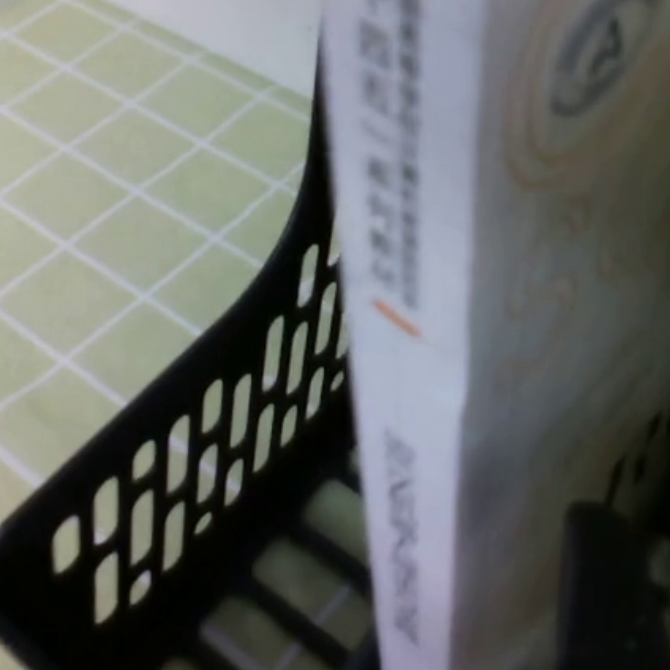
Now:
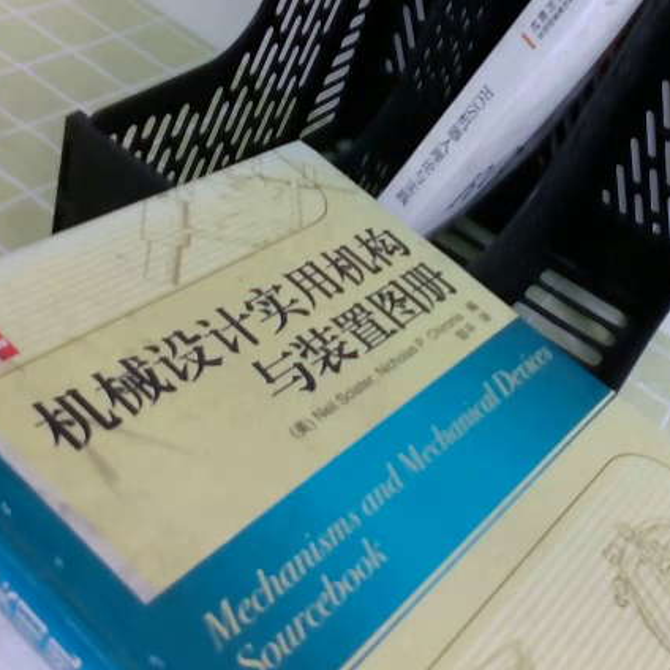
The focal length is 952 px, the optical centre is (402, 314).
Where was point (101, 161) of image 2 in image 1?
out of view
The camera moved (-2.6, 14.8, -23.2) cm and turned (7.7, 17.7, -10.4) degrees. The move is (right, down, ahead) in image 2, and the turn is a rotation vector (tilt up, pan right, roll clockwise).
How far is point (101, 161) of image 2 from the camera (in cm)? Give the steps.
Match in image 1: out of view, so can't triangulate
Depth ≈ 39.4 cm
